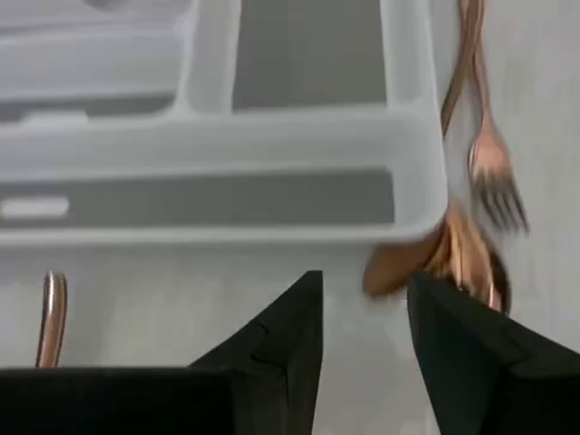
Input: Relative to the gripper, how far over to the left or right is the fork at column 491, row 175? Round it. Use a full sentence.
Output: In the left-right direction, the fork at column 491, row 175 is displaced from the claw by 8 cm right.
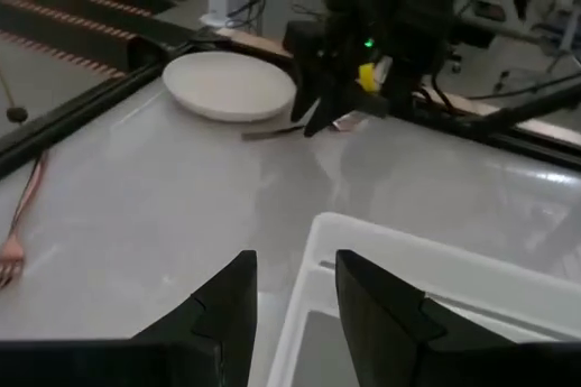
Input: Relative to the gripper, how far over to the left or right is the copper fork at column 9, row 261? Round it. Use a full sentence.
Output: In the left-right direction, the copper fork at column 9, row 261 is displaced from the claw by 23 cm left.
